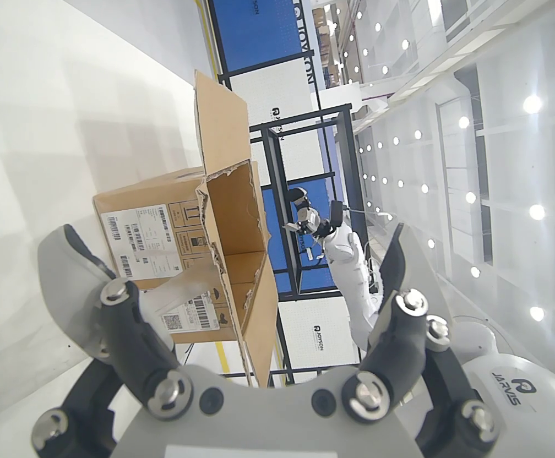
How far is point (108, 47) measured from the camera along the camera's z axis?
389 millimetres

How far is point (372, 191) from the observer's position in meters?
6.25

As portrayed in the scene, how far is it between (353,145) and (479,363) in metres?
0.81

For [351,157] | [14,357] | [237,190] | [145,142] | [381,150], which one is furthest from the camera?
[381,150]

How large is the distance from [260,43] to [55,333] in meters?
3.51

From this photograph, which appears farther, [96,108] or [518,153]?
[518,153]

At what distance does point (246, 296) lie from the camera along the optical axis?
18.52 inches

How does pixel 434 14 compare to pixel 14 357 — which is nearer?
pixel 14 357

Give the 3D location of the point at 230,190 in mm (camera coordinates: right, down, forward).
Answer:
(-111, -91, 616)

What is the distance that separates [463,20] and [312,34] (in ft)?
8.16

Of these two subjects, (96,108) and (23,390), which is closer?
(23,390)

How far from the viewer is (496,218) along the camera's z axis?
4.05 m

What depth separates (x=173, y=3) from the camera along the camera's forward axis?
2.09 metres

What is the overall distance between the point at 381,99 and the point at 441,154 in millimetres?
1520

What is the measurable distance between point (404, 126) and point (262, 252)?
230.79 inches

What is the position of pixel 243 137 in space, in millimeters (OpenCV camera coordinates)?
(-68, -181, 510)

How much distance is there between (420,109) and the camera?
486.6cm

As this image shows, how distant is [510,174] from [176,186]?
4.86 m

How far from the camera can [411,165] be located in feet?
18.05

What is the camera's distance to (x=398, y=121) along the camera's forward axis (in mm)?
5486

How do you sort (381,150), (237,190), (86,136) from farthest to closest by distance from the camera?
(381,150) > (237,190) > (86,136)

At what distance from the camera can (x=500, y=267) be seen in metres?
4.15

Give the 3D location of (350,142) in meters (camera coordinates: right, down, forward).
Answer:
(0.292, -0.344, 1.043)
